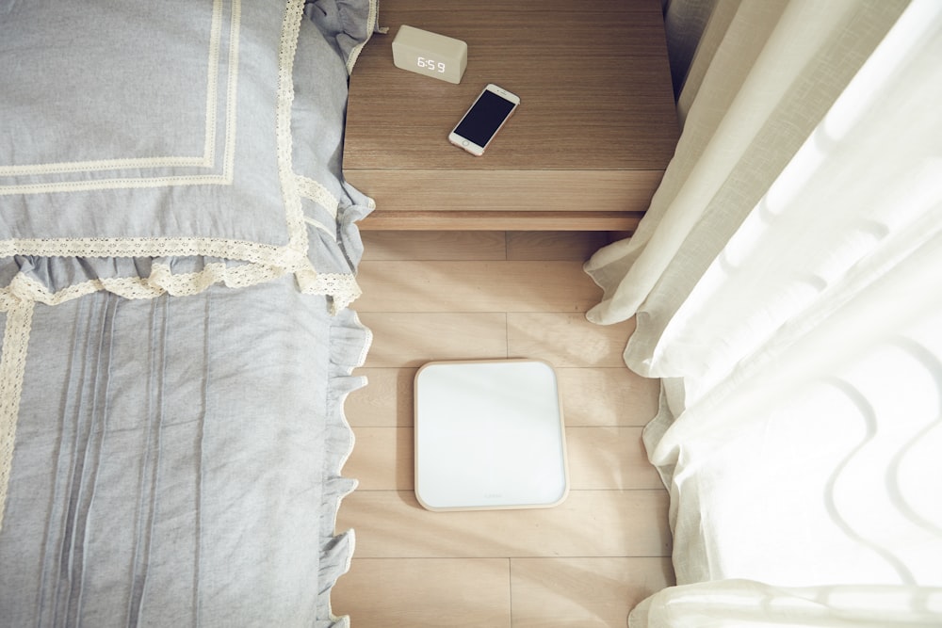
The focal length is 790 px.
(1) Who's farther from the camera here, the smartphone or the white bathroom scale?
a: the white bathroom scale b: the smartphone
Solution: a: the white bathroom scale
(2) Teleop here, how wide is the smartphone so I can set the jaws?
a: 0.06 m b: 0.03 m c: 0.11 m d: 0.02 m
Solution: a: 0.06 m
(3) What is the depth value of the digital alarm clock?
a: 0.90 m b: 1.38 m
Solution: b: 1.38 m
